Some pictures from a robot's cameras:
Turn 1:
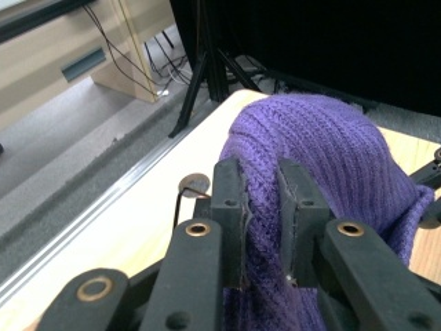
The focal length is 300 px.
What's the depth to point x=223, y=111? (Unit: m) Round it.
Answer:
0.57 m.
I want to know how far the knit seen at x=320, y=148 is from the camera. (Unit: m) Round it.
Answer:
0.12 m.
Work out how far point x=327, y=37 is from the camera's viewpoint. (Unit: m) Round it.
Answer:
1.26 m.
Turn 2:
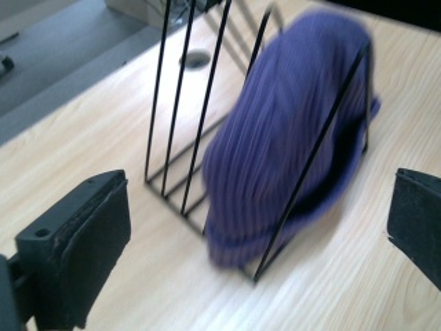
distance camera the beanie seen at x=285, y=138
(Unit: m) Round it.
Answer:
0.19 m.
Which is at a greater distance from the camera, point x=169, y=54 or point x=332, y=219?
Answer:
Point x=169, y=54.
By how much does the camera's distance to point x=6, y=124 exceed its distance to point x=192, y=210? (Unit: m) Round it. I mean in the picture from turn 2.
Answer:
0.99 m.
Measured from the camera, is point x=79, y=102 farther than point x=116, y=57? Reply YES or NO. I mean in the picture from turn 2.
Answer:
NO.
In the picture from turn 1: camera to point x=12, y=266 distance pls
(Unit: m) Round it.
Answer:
1.08 m.
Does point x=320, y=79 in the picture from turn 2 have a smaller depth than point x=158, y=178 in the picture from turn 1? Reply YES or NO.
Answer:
YES.
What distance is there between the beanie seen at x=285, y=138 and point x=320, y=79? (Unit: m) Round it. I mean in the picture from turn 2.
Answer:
0.05 m.
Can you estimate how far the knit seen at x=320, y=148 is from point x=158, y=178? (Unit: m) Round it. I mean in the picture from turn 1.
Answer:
0.38 m.
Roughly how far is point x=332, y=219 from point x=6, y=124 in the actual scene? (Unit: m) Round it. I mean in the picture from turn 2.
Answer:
1.46 m.
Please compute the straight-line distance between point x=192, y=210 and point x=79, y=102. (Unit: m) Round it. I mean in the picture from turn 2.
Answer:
0.25 m.
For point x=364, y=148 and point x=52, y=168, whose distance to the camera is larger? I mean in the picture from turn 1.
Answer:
Point x=52, y=168.
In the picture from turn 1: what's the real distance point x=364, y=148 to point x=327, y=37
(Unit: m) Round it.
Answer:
1.31 m.
